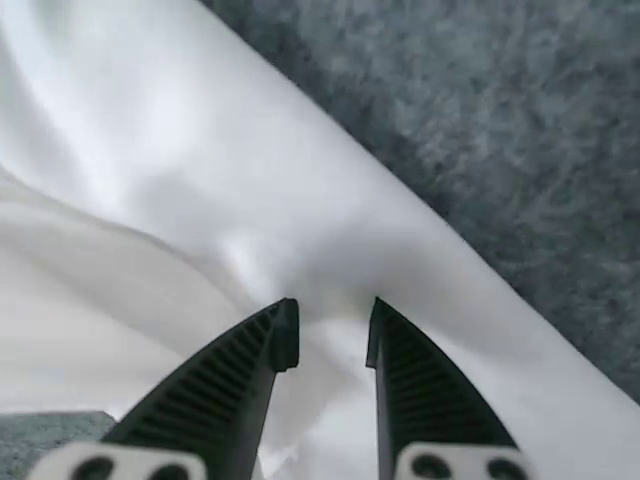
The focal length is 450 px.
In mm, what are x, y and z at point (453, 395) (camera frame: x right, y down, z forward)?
(25, 32, 92)

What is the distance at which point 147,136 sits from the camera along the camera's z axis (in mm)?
97

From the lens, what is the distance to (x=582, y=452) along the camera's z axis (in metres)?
0.144

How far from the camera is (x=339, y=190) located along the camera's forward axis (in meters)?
0.101

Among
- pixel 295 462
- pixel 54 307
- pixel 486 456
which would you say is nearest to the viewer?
pixel 486 456

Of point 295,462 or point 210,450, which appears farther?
point 295,462

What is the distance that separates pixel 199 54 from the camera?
8.8 centimetres

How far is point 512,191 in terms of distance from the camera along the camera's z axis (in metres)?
0.101

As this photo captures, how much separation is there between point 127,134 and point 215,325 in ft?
0.184

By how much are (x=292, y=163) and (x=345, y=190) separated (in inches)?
0.52

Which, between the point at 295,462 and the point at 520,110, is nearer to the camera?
the point at 520,110

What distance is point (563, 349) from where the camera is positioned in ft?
0.405

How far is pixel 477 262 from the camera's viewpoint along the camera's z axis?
110 mm

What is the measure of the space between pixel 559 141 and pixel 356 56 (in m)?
0.045

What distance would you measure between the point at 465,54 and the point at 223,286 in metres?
0.080

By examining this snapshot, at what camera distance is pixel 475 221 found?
10.6 cm

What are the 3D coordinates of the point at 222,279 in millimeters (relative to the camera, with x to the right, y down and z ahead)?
(-28, 10, 118)
